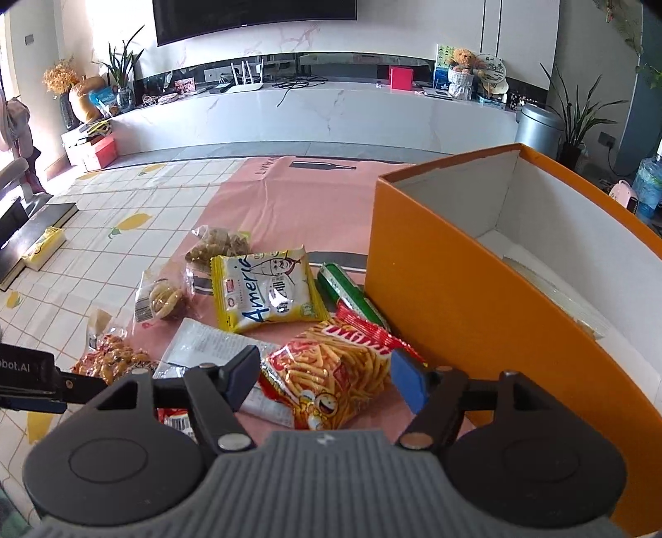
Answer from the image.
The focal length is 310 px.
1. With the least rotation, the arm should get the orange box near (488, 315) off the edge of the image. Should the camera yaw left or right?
left
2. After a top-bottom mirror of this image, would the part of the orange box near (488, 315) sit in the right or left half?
right
